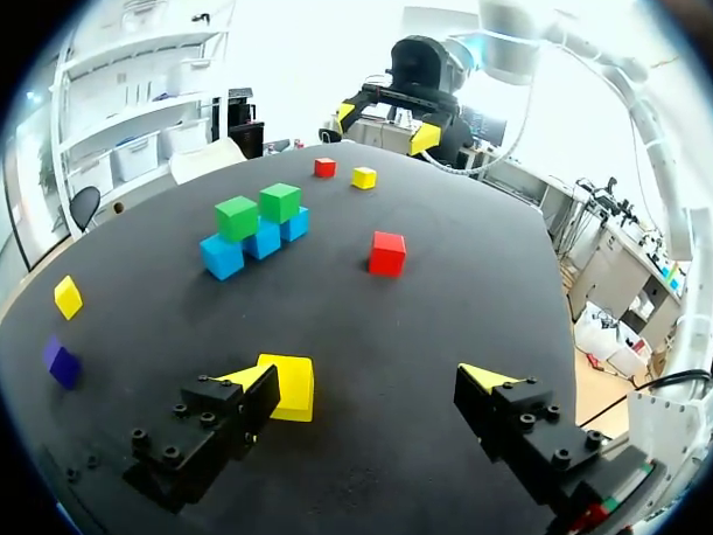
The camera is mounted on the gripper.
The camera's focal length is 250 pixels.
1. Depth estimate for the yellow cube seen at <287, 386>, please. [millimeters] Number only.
113
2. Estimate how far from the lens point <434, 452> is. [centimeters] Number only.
11.2
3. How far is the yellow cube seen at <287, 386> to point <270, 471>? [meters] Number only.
0.055
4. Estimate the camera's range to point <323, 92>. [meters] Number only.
2.374
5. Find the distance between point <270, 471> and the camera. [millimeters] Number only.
94
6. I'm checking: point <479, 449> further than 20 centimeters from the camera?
No.
